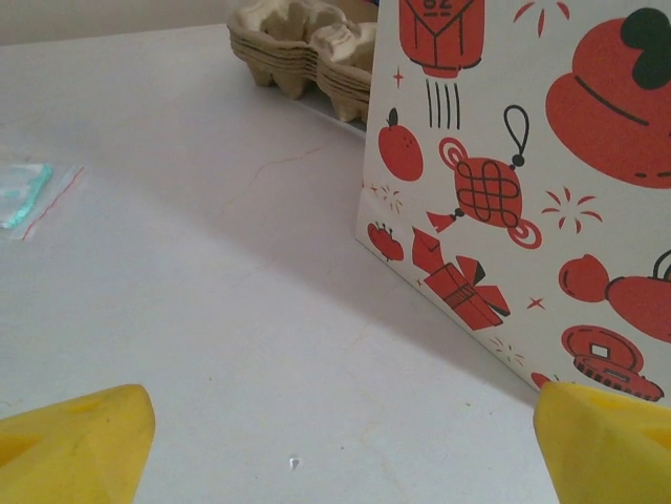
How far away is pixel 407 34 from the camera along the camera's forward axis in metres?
0.180

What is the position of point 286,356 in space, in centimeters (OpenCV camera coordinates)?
(-3.2, 6.7, 26.5)

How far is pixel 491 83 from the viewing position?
163 millimetres

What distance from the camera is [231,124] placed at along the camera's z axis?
1.348 feet

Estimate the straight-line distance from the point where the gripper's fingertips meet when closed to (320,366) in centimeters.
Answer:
17.3

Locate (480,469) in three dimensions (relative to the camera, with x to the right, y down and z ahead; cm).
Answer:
(8.1, 12.3, 23.0)

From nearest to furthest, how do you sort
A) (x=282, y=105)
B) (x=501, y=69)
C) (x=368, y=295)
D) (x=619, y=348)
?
(x=501, y=69) → (x=619, y=348) → (x=368, y=295) → (x=282, y=105)

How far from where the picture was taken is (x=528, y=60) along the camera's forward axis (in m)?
0.147

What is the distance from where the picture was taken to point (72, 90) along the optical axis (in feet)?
1.419

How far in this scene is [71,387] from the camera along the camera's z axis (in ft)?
0.807

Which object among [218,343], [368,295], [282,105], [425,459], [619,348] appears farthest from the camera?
[282,105]

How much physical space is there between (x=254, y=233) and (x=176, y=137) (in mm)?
147

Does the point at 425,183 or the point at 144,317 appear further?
the point at 144,317

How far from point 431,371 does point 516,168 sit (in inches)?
5.67

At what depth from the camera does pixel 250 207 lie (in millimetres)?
343

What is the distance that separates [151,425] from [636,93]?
0.168m

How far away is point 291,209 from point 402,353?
14.8cm

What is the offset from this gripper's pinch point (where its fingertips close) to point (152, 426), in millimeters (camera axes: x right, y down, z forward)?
(-45, 7, 3)

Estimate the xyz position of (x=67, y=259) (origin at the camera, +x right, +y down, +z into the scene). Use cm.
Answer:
(-19.8, 0.6, 30.2)

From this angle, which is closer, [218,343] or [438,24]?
[438,24]

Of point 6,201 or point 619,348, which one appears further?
point 6,201

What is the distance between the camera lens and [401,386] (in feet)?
0.843

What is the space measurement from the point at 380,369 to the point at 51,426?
0.212 metres

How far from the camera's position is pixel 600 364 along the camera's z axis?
0.671ft

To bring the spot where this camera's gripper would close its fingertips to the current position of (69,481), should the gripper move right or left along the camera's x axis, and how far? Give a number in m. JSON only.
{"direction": "left", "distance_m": 0.046}

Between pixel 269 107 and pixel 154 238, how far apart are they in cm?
19.4

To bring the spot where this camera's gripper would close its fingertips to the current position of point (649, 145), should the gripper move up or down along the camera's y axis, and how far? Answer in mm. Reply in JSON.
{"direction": "up", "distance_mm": 70}
